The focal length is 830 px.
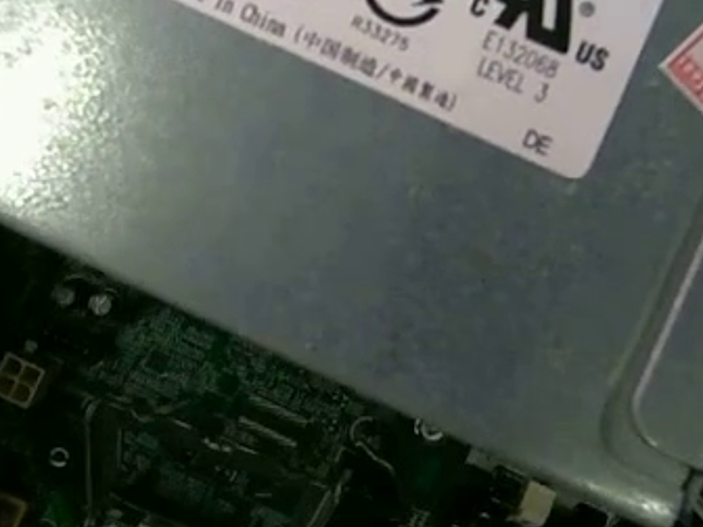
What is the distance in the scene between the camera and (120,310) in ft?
0.642

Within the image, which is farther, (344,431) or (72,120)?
(344,431)

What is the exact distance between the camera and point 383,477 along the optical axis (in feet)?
0.652

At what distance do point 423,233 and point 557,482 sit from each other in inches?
0.77

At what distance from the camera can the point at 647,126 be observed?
0.192 ft

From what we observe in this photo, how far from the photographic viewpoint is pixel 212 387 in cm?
19.7

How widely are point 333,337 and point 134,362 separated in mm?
149

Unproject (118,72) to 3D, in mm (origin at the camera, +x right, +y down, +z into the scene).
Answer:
(-16, -13, 56)

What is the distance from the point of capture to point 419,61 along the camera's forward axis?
5.7 centimetres

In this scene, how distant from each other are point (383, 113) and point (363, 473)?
0.154 m

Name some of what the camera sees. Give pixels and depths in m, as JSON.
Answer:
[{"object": "grey power supply", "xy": [266, 93], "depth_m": 0.057}]

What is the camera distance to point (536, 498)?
0.189 metres

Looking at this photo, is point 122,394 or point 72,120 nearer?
point 72,120

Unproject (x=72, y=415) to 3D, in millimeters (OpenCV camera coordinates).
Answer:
(-67, 36, 195)

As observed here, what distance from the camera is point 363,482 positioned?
198mm

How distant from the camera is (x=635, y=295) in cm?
5.8
